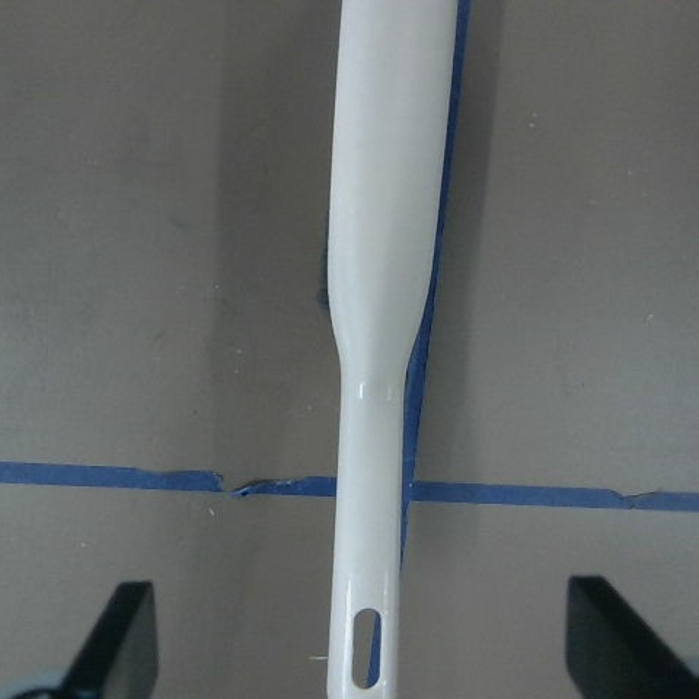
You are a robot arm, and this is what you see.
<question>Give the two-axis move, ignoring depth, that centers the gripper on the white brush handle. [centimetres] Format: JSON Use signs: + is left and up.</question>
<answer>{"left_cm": -1.7, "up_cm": 15.4}</answer>
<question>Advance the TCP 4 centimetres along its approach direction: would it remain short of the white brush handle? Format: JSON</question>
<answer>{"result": true}</answer>
